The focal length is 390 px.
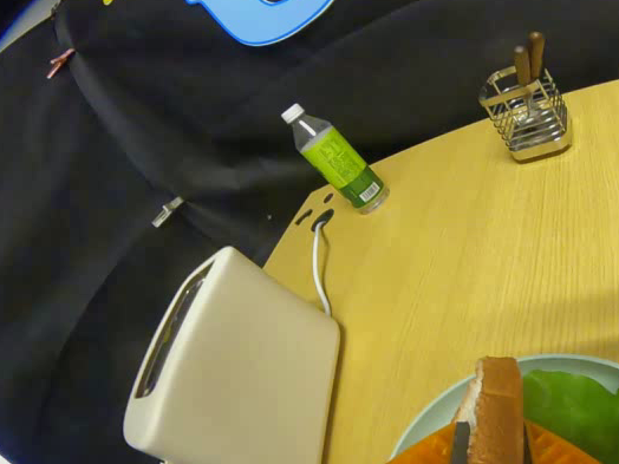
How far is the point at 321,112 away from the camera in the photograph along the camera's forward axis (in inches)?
30.20

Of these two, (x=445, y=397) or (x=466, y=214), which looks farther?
(x=466, y=214)

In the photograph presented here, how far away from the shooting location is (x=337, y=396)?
0.340 metres

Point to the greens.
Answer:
[616,426]

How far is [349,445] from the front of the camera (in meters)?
0.282

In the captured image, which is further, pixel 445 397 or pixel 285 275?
pixel 285 275

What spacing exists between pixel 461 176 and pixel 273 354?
0.351 meters

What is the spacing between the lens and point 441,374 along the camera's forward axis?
0.866 ft

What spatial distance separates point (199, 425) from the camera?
0.242 metres

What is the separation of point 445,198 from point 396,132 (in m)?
0.308

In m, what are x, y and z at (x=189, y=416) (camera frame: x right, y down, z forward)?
(-0.102, 0.136, 0.241)

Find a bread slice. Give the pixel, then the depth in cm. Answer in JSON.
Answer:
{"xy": [495, 444], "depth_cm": 9.0}

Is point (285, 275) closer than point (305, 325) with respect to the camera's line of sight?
No

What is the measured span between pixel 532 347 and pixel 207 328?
24.2cm

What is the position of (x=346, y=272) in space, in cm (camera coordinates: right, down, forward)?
(4.9, 6.0, 50.9)

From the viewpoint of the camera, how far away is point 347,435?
11.47 inches

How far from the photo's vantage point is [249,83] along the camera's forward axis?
78.8 cm

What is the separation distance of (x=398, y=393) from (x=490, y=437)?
205 mm

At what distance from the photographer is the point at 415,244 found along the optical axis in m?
0.435
